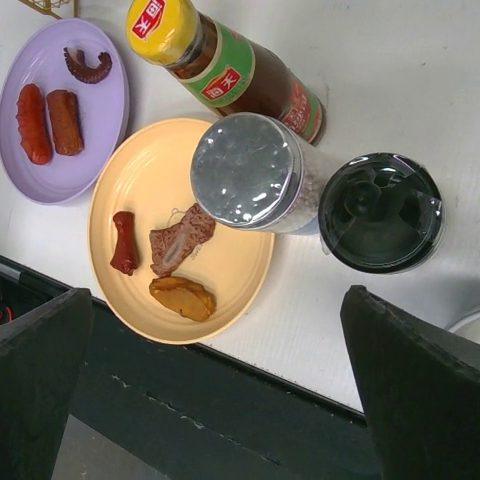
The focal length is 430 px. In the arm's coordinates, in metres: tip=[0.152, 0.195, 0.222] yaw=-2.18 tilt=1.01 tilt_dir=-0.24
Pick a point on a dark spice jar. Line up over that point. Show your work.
Dark spice jar: at (233, 74)
Going straight down, the gripper lands at: (356, 275)
Gap right in the image ~ -0.029 m
Gap up in the image ~ 0.108 m
Image right, in the arm's axes = (cos(yaw), sin(yaw)) = (cos(-2.18), sin(-2.18)) = (-0.572, -0.820)
Image up, in the arm's axes = (-sin(yaw), cos(yaw)) = (0.820, -0.572)
Move = gap right * image right + gap up * image up = -0.029 * (-0.572, -0.820) + 0.108 * (0.820, -0.572) = (0.105, -0.038) m
Goal = tip + move = (0.152, 0.195) + (0.105, -0.038) = (0.257, 0.157) m
Length of the move = sqrt(0.105**2 + (-0.038)**2) = 0.112 m
Lined up to begin with (within 0.02 m)? 0.112 >= 0.02, so no
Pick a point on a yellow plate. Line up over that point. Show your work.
Yellow plate: at (144, 179)
Going straight down, the gripper lands at: (356, 275)
Gap right in the image ~ -0.199 m
Gap up in the image ~ 0.090 m
Image right, in the arm's axes = (cos(yaw), sin(yaw)) = (cos(-2.18), sin(-2.18)) = (-0.572, -0.820)
Image up, in the arm's axes = (-sin(yaw), cos(yaw)) = (0.820, -0.572)
Move = gap right * image right + gap up * image up = -0.199 * (-0.572, -0.820) + 0.090 * (0.820, -0.572) = (0.188, 0.112) m
Goal = tip + move = (0.152, 0.195) + (0.188, 0.112) = (0.340, 0.307) m
Length of the move = sqrt(0.188**2 + 0.112**2) = 0.219 m
Lined up to begin with (within 0.02 m)? 0.219 >= 0.02, so no
